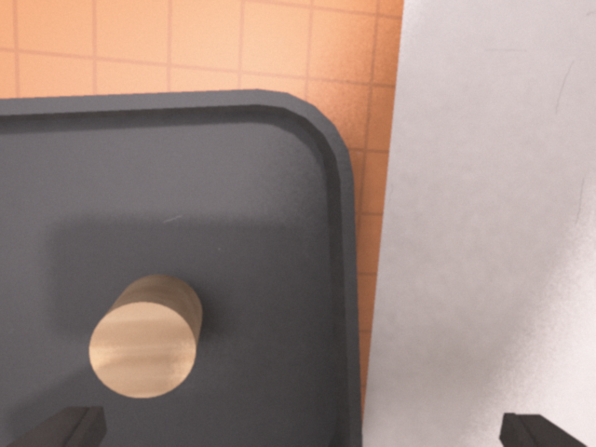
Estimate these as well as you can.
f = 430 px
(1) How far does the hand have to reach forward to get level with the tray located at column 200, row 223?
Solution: 8.6 cm
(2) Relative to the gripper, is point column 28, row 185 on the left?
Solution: Yes
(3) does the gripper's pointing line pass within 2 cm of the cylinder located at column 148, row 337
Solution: No
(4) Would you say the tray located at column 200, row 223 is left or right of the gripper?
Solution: Left
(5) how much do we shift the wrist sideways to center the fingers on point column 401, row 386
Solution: Right 4.4 cm
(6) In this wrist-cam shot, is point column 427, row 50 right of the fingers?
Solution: Yes
